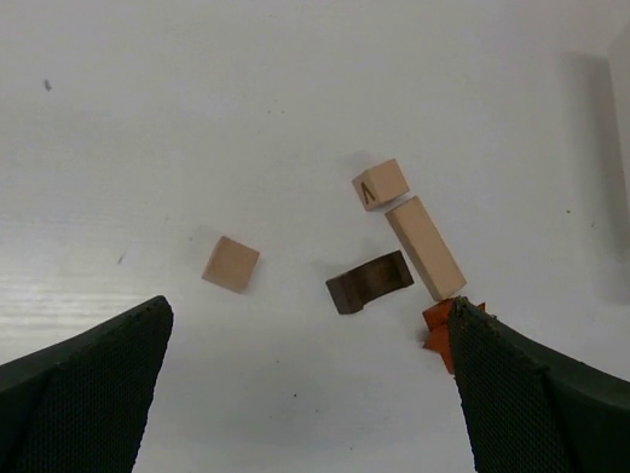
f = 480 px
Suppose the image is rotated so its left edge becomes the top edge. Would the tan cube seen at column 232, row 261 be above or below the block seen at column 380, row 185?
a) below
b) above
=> b
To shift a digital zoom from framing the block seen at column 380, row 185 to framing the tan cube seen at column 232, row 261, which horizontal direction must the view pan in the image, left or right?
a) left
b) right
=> a
